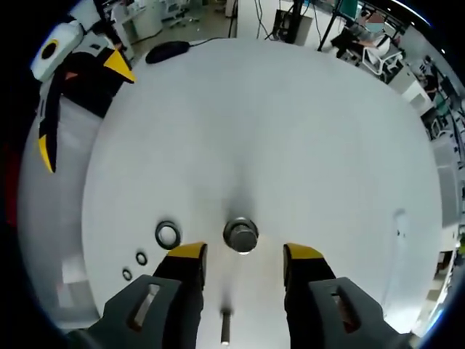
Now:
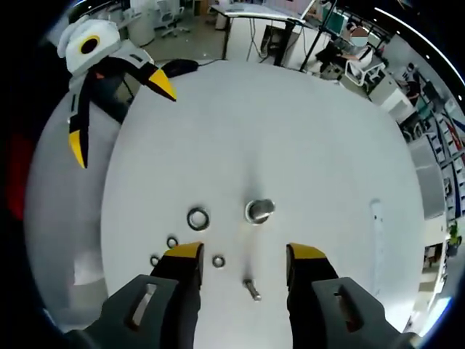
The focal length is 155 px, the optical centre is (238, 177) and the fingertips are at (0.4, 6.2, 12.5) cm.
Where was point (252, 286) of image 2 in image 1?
[228, 321]
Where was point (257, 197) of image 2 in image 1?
[251, 200]
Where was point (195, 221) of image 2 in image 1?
[164, 238]
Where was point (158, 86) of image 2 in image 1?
[114, 71]
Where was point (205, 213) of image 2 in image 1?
[174, 228]
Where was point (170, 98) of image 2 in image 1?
[130, 82]
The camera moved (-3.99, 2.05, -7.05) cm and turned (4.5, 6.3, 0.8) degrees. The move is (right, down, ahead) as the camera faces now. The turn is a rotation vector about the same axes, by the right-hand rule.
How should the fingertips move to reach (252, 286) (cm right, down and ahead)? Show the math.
In image 1: (228, 321)
Lens distortion: too large to triangulate
Depth by eye ≈ 17.1 cm
Right of the camera ≈ 1.9 cm
Down from the camera ≈ 14.8 cm
Offset = (right, down, depth) - fingertips = (1.9, 14.8, 17.1) - (0.4, 6.2, 12.5) = (1.5, 8.6, 4.6) cm
Between the fingers? no
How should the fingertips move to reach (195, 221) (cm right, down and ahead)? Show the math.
In image 1: (164, 238)
Lens distortion: too large to triangulate
Depth by eye ≈ 21.8 cm
Right of the camera ≈ -6.5 cm
Down from the camera ≈ 6.6 cm
Offset = (right, down, depth) - fingertips = (-6.5, 6.6, 21.8) - (0.4, 6.2, 12.5) = (-6.9, 0.4, 9.3) cm
Between the fingers? no
